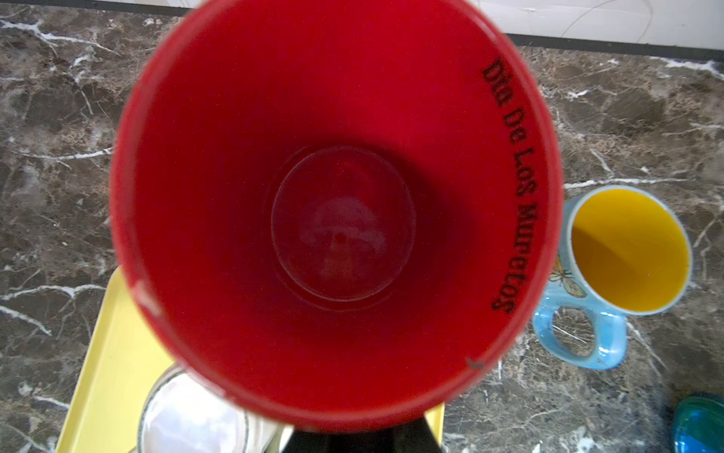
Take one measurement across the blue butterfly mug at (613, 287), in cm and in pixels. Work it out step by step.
Physical span ~ 12.8 cm
Edge pixels: (590, 368), (642, 191)
Span in pixels = sqrt((642 - 590)**2 + (368 - 191)**2) = 184 px
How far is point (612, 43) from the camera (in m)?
0.35
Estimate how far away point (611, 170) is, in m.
0.31
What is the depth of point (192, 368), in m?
0.05
